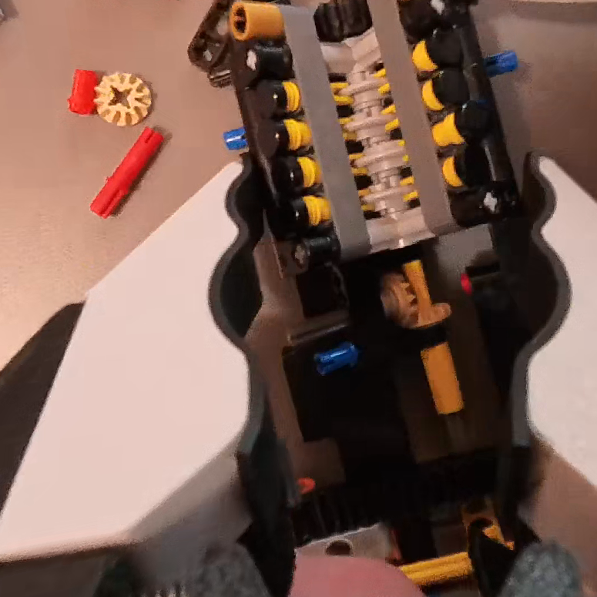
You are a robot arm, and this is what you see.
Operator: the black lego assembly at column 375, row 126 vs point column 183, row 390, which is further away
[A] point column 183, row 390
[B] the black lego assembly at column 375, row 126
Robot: B
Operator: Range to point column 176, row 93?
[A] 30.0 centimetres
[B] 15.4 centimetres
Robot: B
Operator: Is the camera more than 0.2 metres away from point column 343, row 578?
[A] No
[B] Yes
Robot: A
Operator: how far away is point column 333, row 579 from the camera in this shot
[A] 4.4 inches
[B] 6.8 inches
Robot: A
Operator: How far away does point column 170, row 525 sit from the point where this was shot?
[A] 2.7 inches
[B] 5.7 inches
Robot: A
